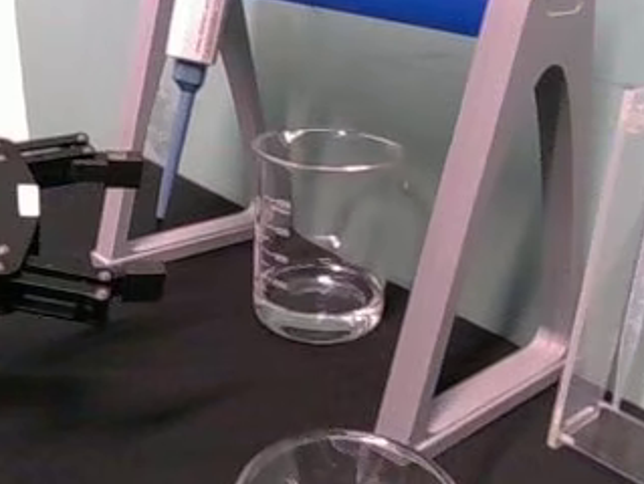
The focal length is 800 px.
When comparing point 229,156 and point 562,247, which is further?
point 229,156

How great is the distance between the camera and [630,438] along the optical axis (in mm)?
409

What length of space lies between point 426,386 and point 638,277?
0.376 feet

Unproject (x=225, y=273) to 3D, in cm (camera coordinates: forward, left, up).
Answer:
(58.0, 7.0, -2.3)

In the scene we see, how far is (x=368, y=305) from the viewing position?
50.1 cm

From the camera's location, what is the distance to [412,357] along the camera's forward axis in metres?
0.375

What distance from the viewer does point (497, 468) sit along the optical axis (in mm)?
390

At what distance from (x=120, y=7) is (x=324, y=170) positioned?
45.8 cm

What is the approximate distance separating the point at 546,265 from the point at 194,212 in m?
0.341

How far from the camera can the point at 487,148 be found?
1.134ft

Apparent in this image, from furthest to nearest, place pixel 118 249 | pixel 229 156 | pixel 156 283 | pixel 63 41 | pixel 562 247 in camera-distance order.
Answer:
pixel 63 41
pixel 229 156
pixel 118 249
pixel 562 247
pixel 156 283

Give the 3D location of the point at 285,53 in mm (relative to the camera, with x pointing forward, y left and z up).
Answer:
(626, 28, 146)

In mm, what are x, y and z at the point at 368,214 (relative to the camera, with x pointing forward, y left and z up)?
(470, -27, 16)

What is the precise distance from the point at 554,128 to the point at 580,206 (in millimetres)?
49

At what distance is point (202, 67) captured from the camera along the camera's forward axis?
477 mm

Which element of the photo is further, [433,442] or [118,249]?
[118,249]

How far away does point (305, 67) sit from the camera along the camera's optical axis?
2.008ft

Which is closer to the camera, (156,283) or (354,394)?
(156,283)

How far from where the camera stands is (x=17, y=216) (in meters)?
0.333

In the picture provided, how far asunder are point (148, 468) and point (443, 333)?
15.4 cm

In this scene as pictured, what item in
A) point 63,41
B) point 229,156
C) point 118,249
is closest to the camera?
point 118,249

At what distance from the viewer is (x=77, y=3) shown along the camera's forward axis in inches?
34.31

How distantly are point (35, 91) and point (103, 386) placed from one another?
682 mm
